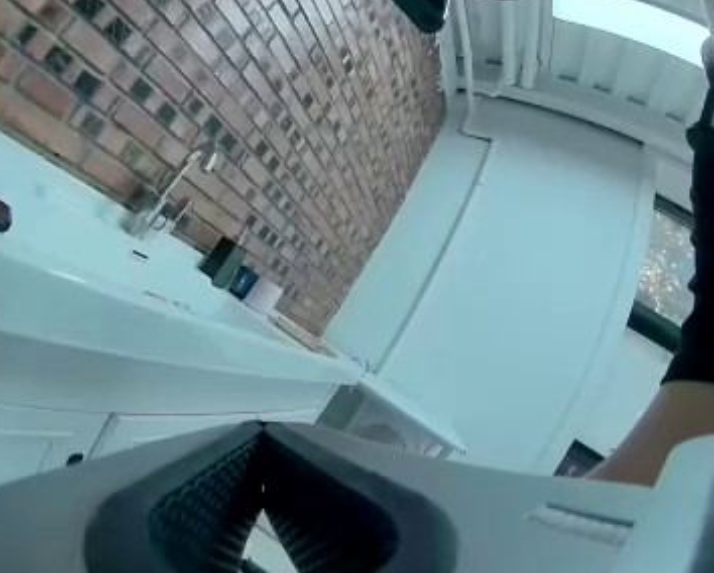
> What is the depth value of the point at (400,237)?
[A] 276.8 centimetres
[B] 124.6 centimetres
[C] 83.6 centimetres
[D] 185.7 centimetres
D
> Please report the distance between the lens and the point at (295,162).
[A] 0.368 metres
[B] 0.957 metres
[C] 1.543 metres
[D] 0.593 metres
B
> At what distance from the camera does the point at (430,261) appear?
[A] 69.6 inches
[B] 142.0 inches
A
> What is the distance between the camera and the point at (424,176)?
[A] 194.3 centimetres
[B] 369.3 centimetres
A
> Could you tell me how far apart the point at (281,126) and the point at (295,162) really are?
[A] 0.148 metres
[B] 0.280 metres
A
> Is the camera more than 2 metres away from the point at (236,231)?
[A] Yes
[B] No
B
